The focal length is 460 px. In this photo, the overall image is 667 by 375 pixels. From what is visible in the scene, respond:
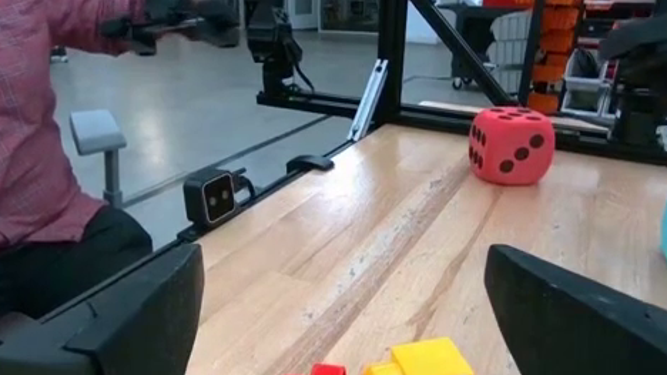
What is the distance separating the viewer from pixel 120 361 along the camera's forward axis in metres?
0.066

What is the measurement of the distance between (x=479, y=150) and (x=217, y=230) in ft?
1.097

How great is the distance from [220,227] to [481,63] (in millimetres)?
501

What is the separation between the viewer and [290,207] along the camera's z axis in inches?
19.92

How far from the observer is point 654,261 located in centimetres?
42.6

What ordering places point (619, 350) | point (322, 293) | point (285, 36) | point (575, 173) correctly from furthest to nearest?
point (285, 36) > point (575, 173) > point (322, 293) > point (619, 350)

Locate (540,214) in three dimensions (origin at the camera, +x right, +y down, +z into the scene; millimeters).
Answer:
(220, 29, 508)

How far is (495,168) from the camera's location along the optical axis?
568 millimetres

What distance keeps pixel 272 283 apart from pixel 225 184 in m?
0.134

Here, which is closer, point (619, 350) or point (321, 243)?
point (619, 350)

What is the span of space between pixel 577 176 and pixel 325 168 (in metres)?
0.322

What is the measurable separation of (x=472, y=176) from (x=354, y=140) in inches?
8.02

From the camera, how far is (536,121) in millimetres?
548

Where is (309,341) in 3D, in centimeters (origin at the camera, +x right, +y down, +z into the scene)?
(-1.7, 10.6, 31.9)

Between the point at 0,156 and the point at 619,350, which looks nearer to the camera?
the point at 619,350

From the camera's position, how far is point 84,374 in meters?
0.057

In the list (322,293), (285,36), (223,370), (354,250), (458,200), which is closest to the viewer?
(223,370)

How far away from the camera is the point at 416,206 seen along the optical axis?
518 mm

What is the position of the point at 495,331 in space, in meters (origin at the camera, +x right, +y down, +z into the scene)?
(0.114, 0.102, 0.335)

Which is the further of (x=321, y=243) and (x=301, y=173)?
(x=301, y=173)

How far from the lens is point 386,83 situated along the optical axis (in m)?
0.779

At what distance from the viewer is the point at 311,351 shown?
0.311 meters

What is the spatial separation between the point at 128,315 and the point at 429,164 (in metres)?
0.591
